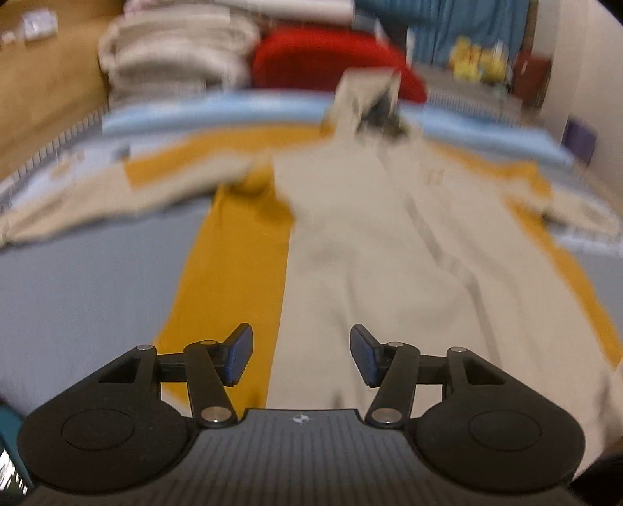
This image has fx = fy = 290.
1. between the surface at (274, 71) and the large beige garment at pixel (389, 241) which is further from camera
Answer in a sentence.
Of the two, the surface at (274, 71) and the large beige garment at pixel (389, 241), the farther is the surface at (274, 71).
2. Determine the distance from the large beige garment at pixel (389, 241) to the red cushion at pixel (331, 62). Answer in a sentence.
distance from the large beige garment at pixel (389, 241) to the red cushion at pixel (331, 62) is roughly 713 mm
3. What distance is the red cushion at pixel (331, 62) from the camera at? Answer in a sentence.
The camera is separated from the red cushion at pixel (331, 62) by 732 mm.
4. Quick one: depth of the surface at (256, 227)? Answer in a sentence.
The distance between the lens and the surface at (256, 227) is 329 mm.
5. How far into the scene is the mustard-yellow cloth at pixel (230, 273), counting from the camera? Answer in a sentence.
The mustard-yellow cloth at pixel (230, 273) is at a depth of 276 mm.
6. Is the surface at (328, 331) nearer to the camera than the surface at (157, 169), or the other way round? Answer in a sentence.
Of the surface at (157, 169) and the surface at (328, 331), the one in front from the camera's view is the surface at (328, 331).
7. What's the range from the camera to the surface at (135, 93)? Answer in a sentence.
From where the picture was taken, the surface at (135, 93) is about 789 mm away.
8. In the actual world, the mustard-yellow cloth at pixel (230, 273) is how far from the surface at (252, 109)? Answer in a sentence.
The surface at (252, 109) lies at a distance from the mustard-yellow cloth at pixel (230, 273) of about 612 mm.
